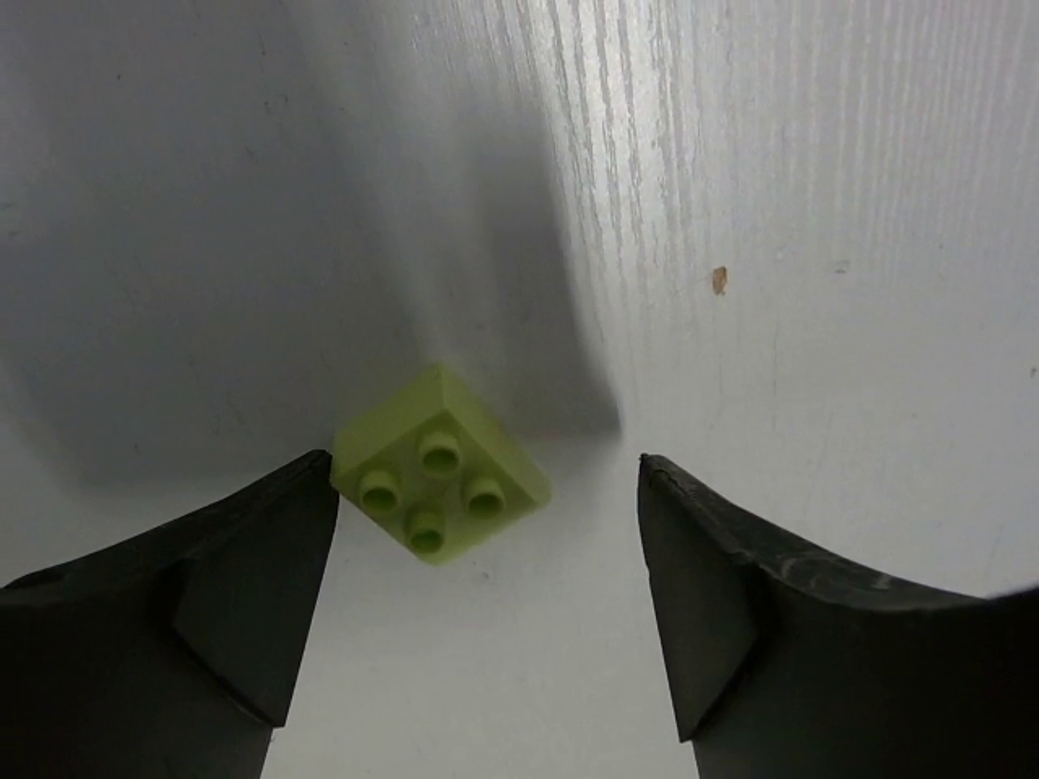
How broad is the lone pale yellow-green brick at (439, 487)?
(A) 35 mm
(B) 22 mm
A
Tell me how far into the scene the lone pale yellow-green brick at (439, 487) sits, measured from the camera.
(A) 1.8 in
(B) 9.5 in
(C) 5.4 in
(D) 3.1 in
C
